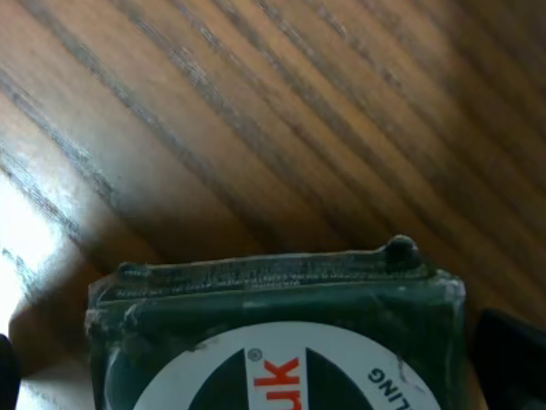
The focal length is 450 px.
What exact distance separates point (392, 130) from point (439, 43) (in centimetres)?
1.9

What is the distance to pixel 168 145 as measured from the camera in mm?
91

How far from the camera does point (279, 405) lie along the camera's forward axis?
0.247 ft

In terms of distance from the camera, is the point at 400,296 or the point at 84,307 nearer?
the point at 400,296

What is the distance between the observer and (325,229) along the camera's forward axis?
9.8 cm

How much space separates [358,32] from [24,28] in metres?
0.067

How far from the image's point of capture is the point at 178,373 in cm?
7.3

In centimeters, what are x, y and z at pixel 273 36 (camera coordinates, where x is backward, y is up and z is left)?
(-8.9, 3.4, 0.0)

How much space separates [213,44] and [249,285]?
0.158ft

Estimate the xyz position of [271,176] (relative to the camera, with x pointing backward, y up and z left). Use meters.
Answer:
(-0.094, 0.006, 0.000)

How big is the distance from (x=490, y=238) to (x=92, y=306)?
0.273 ft

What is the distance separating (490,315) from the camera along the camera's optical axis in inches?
3.63

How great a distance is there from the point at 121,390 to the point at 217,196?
4.2 centimetres

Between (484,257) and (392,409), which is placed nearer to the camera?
(392,409)

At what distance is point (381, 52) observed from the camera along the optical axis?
3.62 inches

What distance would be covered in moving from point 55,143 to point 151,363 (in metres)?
0.049

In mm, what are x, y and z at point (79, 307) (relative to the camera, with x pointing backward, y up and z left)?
(-96, -23, 43)

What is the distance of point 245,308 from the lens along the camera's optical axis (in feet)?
0.240

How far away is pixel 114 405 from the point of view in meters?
0.073

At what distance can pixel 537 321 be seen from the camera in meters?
0.107
